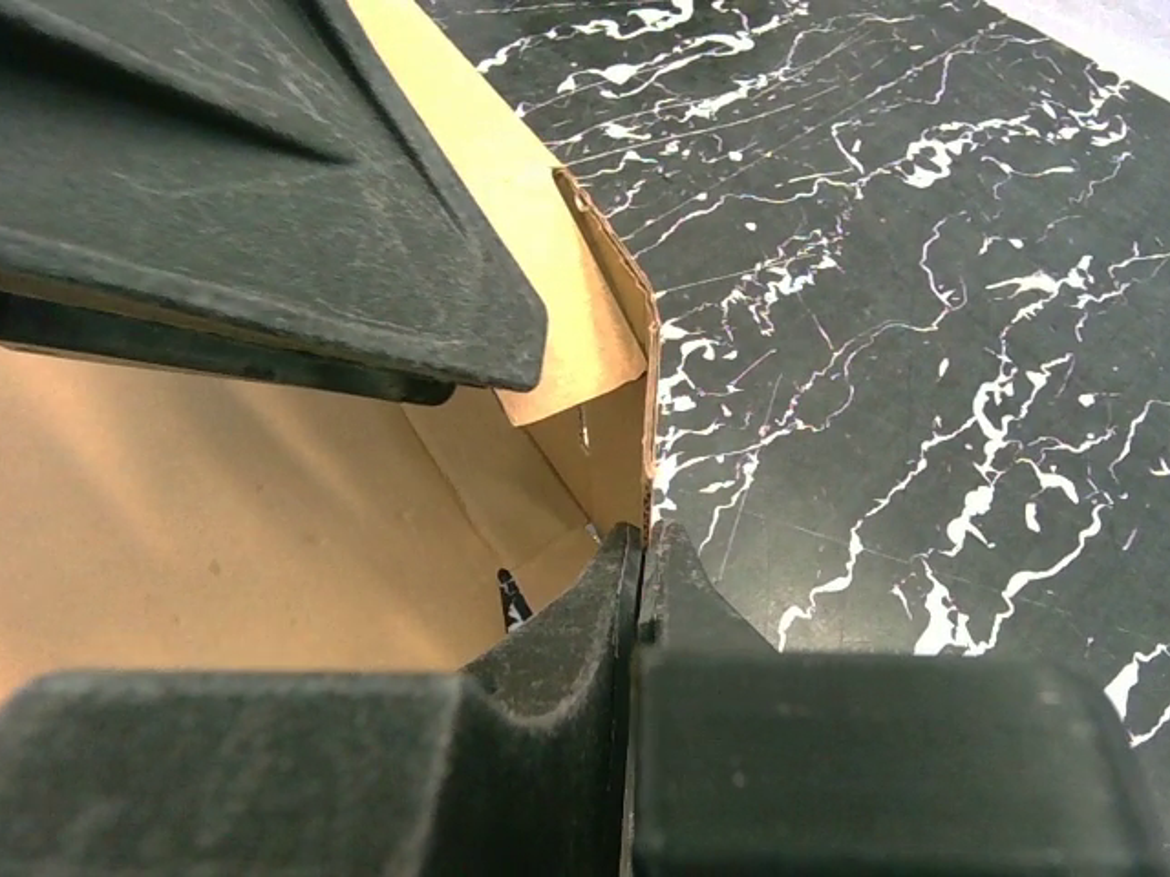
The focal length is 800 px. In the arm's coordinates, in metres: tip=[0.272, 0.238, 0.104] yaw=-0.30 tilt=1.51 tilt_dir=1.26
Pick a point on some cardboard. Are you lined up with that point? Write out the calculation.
Cardboard: pixel (170, 519)
Where the gripper would land if it went straight down: (616, 701)
Gap right in the image: about -0.134 m
Gap up in the image: about 0.048 m
Image right, in the arm's axes = (cos(yaw), sin(yaw)) = (cos(-0.30), sin(-0.30)) = (0.955, -0.296)
Image up, in the arm's axes = (-sin(yaw), cos(yaw)) = (0.296, 0.955)
Move = gap right * image right + gap up * image up = -0.134 * (0.955, -0.296) + 0.048 * (0.296, 0.955) = (-0.114, 0.086) m
New position = tip + move = (0.272, 0.238) + (-0.114, 0.086) = (0.158, 0.324) m
Distance to move = sqrt((-0.114)^2 + 0.086^2) = 0.143 m
Lined up (within 0.02 m)? 0.143 >= 0.02, so no
